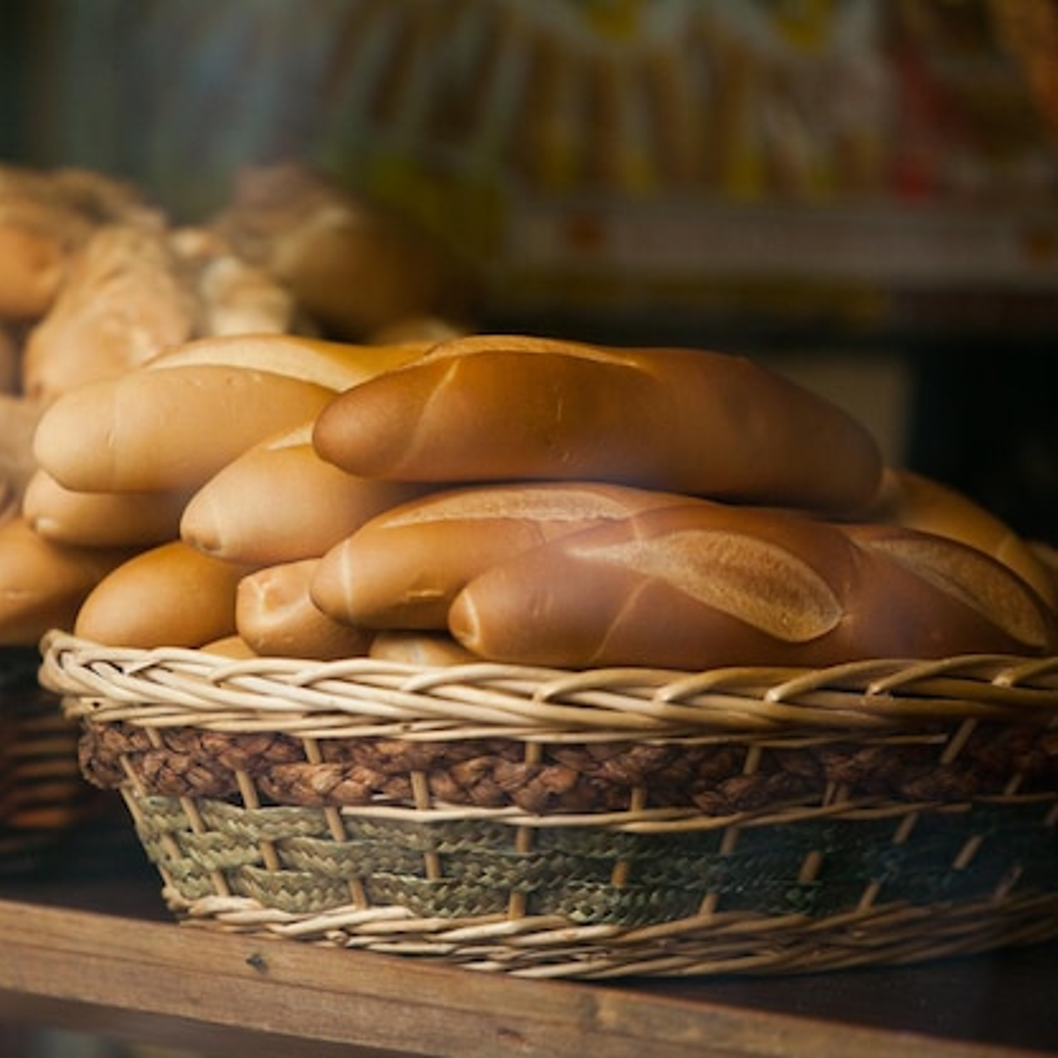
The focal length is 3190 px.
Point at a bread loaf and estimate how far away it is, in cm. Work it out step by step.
Location: (605, 422)
Edges: (326, 407), (874, 442)
Size in pixels = √((874 - 326)² + (442 - 407)²) = 549 px
True size ≈ 20.8 cm
Distance = focal length × true size / size in pixels = 3190 × 20.8 / 549 = 120.9 cm
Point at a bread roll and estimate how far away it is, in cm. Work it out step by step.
Location: (747, 597)
Edges: (457, 597), (1036, 597)
Size in pixels = 1036 - 457 = 579 px
True size ≈ 21.2 cm
Distance = focal length × true size / size in pixels = 3190 × 21.2 / 579 = 116.8 cm
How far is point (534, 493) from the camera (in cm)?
119.5
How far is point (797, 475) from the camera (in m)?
1.244
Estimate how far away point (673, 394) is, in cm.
122.2
